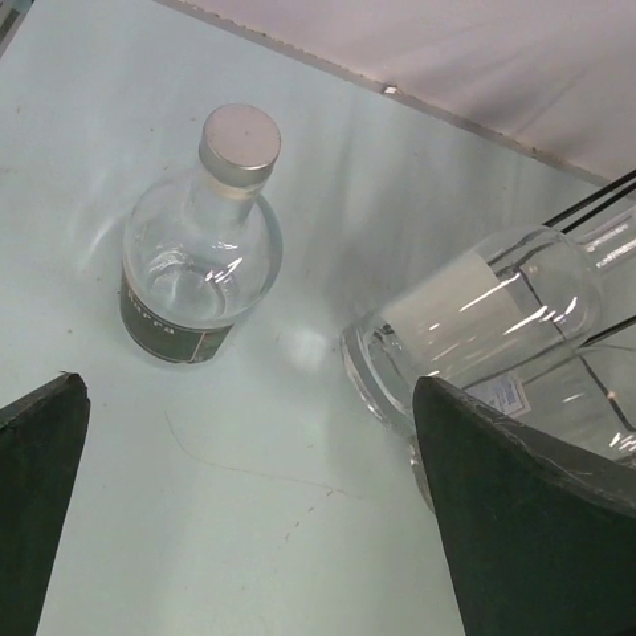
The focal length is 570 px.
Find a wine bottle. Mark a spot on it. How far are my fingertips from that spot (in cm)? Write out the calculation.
Where the fingertips would meet: pixel (244, 387), depth ~ 14.9 cm
Wine bottle: pixel (509, 301), depth ~ 35.7 cm
Ahead = object depth - fingertip depth = 35.7 - 14.9 = 20.8 cm
Right of the fingertips ~ 16.3 cm
Down from the fingertips ~ -2.9 cm
Distance = sqrt(ahead**2 + right**2 + down**2) = sqrt(20.8**2 + 16.3**2 + (-2.9)**2) = 26.6 cm
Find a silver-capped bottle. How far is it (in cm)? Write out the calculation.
Pixel: (202, 259)
Opposite edges: (151, 187), (269, 285)
Apparent size = sqrt((269 - 151)**2 + (285 - 187)**2) = 153 px
Physical size ~ 8.7 cm
Distance from the camera = focal length * physical size / apparent size = 570 * 8.7 / 153 = 32.4 cm
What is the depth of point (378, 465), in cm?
44.8
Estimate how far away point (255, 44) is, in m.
0.563
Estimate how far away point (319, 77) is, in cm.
56.9
